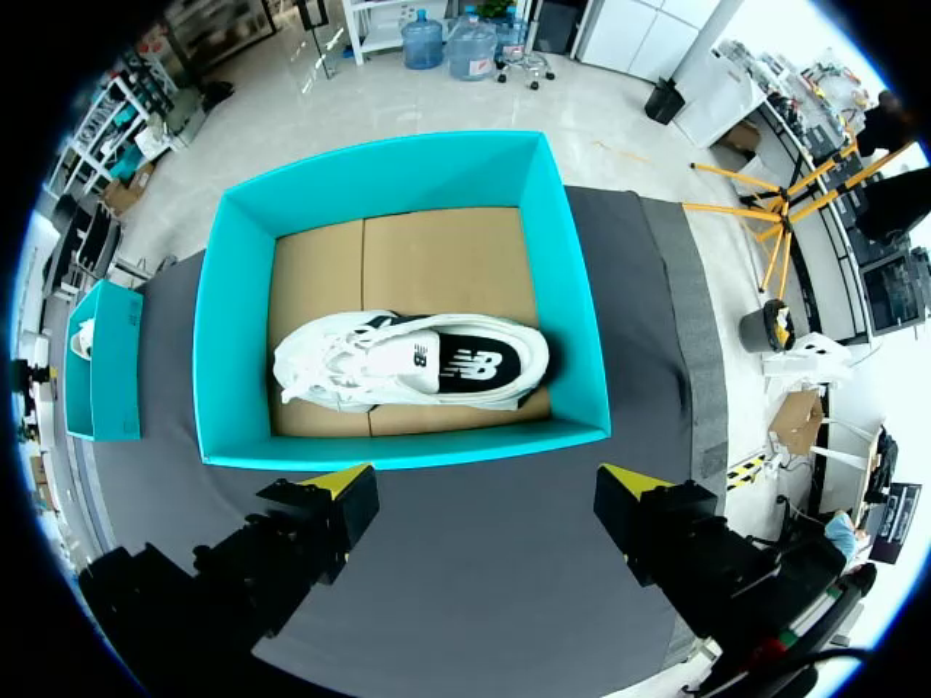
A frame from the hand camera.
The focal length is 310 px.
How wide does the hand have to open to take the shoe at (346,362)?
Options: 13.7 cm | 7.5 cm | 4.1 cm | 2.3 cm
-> 7.5 cm
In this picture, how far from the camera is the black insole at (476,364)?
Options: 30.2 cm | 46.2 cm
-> 30.2 cm
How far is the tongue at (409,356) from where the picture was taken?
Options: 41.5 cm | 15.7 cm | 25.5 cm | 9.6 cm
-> 25.5 cm
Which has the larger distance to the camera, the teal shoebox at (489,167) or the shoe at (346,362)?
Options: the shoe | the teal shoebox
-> the teal shoebox
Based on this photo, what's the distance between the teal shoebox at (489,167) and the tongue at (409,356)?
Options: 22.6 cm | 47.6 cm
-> 22.6 cm
